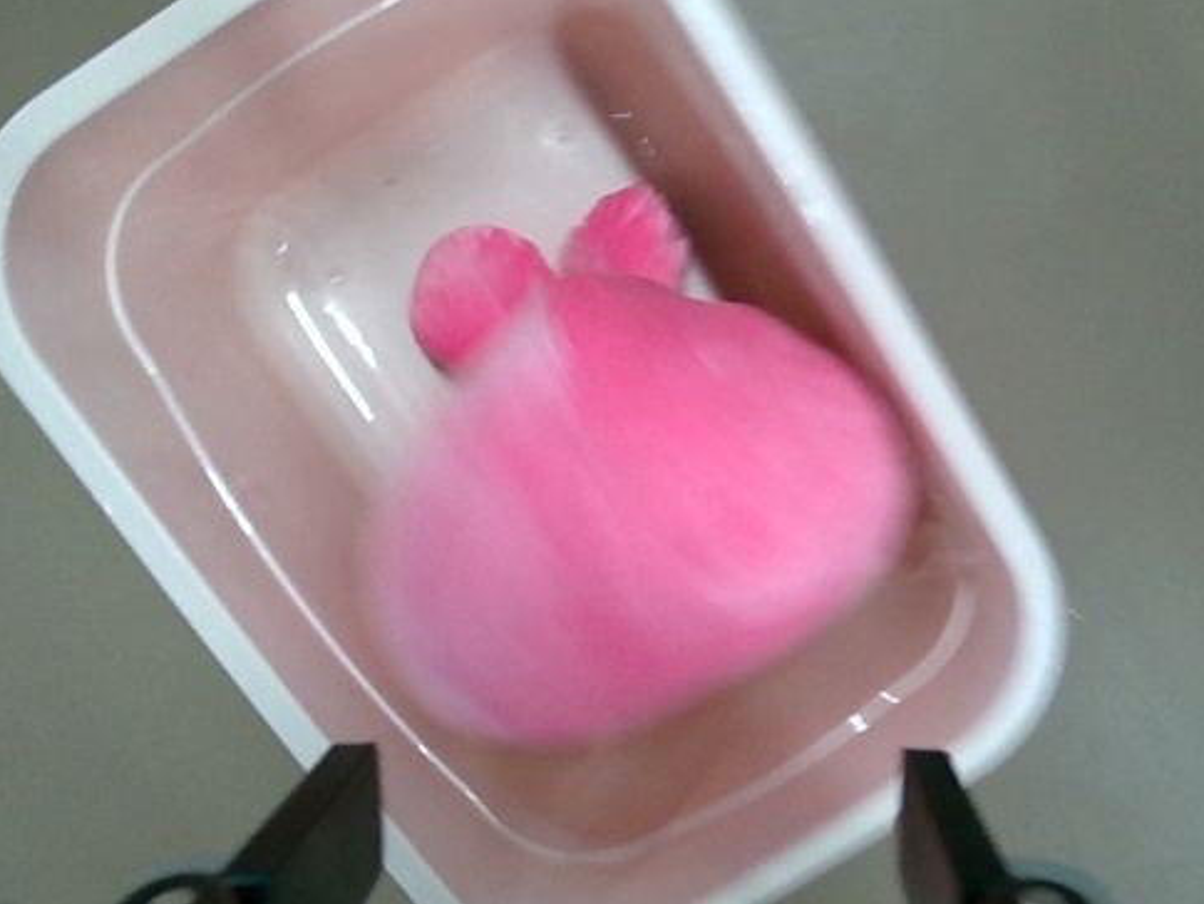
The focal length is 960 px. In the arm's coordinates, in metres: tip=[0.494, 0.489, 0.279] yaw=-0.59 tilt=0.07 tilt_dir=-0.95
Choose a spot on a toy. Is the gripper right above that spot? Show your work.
Toy: at (646, 540)
Spot straight below the gripper: (648, 579)
Offset right in the picture ≈ 0.000 m
Offset up in the picture ≈ 0.012 m
Picture right, in the arm's axes = (cos(yaw), sin(yaw)) = (cos(-0.59), sin(-0.59)) = (0.831, -0.556)
Picture up, in the arm's axes = (-sin(yaw), cos(yaw)) = (0.556, 0.831)
Move = offset right * picture right + offset up * picture up = 0.000 * (0.831, -0.556) + 0.012 * (0.556, 0.831) = (0.007, 0.010) m
New position = tip + move = (0.494, 0.489) + (0.007, 0.010) = (0.501, 0.499) m
Distance to move = sqrt(0.007^2 + 0.010^2) = 0.012 m
Lined up (within 0.02 m)? 0.012 < 0.02, so yes
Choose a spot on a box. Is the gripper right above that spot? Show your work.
Box: at (63, 155)
Spot straight below the gripper: (648, 579)
Offset right in the picture ≈ -0.174 m
Offset up in the picture ≈ 0.128 m
Picture right, in the arm's axes = (cos(yaw), sin(yaw)) = (cos(-0.59), sin(-0.59)) = (0.831, -0.556)
Picture up, in the arm's axes = (-sin(yaw), cos(yaw)) = (0.556, 0.831)
Move = offset right * picture right + offset up * picture up = -0.174 * (0.831, -0.556) + 0.128 * (0.556, 0.831) = (-0.073, 0.203) m
New position = tip + move = (0.494, 0.489) + (-0.073, 0.203) = (0.421, 0.692) m
Distance to move = sqrt((-0.073)^2 + 0.203^2) = 0.216 m
Lined up (within 0.02 m)? 0.216 >= 0.02, so no
